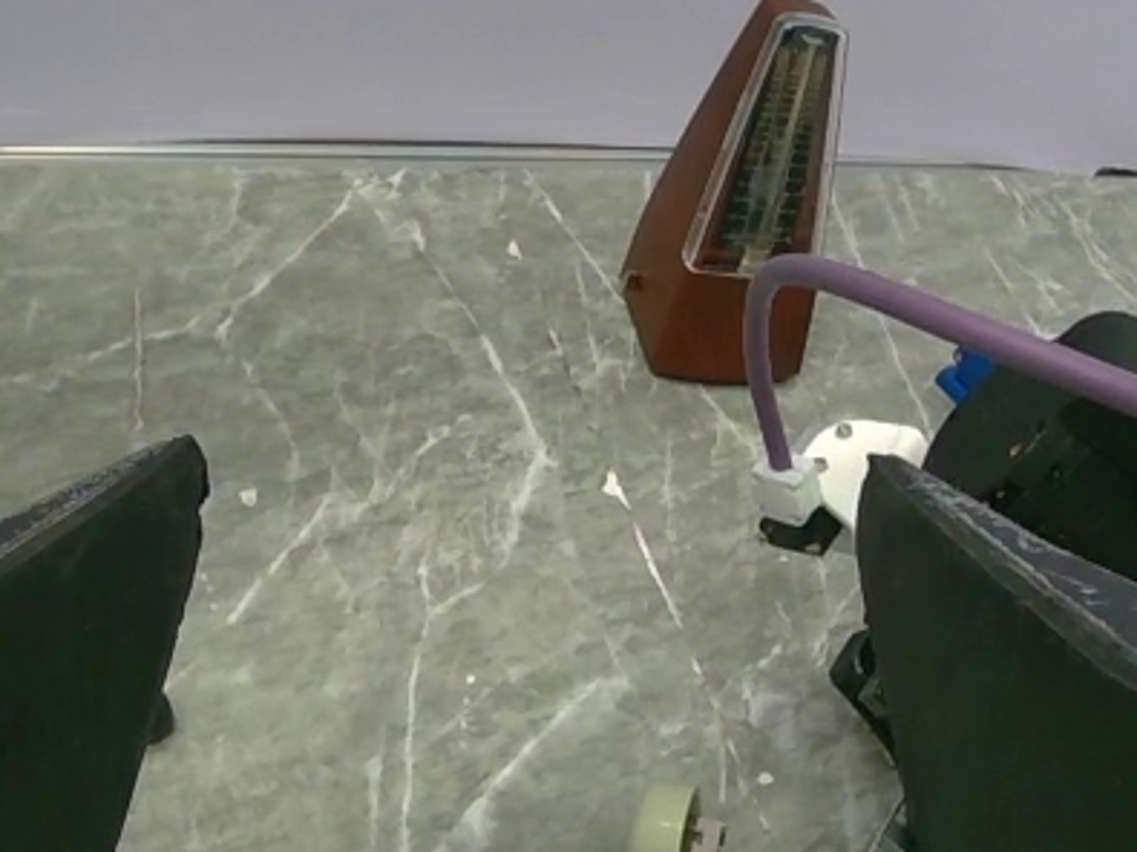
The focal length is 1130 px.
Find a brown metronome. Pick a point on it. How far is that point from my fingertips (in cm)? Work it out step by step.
Where the fingertips would meet: at (527, 472), depth ~ 14.9 cm
Brown metronome: at (738, 200), depth ~ 59.5 cm
Forward = object depth - fingertip depth = 59.5 - 14.9 = 44.6 cm
Right of the fingertips ~ 9.4 cm
Down from the fingertips ~ -9.1 cm
Distance = sqrt(forward**2 + right**2 + down**2) = sqrt(44.6**2 + 9.4**2 + (-9.1)**2) = 46.5 cm
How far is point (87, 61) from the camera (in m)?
0.686
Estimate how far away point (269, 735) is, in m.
0.432
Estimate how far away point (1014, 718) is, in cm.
9.3
